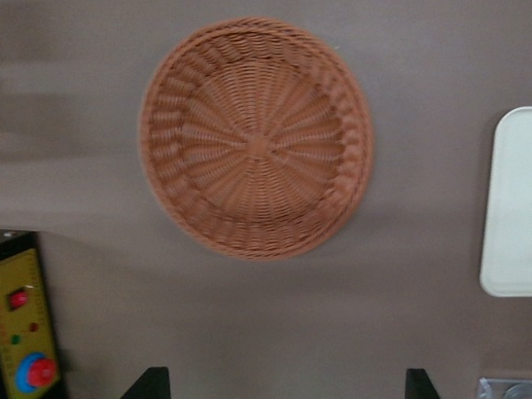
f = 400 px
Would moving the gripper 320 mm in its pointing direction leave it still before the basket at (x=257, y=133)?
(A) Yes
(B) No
A
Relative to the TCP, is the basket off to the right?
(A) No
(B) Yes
A
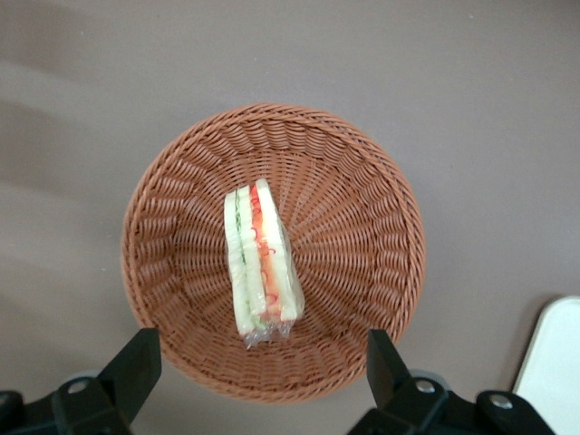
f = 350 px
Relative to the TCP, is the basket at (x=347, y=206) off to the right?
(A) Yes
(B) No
A
